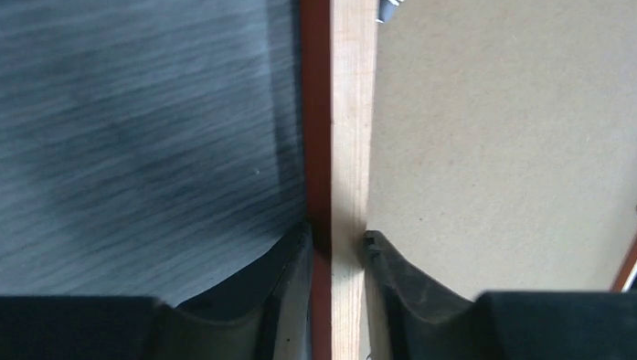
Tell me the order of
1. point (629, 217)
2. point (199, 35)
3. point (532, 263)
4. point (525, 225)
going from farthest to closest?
point (629, 217), point (532, 263), point (525, 225), point (199, 35)

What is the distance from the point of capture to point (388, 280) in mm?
90

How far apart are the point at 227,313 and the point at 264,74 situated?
0.074 m

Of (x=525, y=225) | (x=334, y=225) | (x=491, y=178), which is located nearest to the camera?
(x=334, y=225)

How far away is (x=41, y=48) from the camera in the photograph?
0.300 feet

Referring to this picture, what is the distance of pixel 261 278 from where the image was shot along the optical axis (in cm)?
9.2

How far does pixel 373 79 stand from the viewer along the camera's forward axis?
123mm

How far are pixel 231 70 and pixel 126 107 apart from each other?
29mm

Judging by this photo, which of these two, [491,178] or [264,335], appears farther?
[491,178]

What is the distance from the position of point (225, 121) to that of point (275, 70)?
2.1 centimetres

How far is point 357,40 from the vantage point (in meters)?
0.116

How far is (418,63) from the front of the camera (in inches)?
5.66

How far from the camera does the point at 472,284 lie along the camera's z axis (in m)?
0.231

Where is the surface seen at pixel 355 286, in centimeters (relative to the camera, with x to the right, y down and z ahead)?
(1.5, 4.2, 15.5)

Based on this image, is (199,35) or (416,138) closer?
(199,35)

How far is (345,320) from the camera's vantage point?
0.526 feet

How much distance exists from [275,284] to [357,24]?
0.076 m

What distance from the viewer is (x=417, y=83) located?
147 millimetres

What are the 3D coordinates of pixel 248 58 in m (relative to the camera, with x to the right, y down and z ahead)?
(-0.020, -0.035, 0.114)

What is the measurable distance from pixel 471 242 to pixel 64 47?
0.193m

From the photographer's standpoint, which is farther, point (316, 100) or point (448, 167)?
point (448, 167)

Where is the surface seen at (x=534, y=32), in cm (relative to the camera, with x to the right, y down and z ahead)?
(9.4, -6.4, 16.6)

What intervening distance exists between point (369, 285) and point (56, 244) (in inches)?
3.43
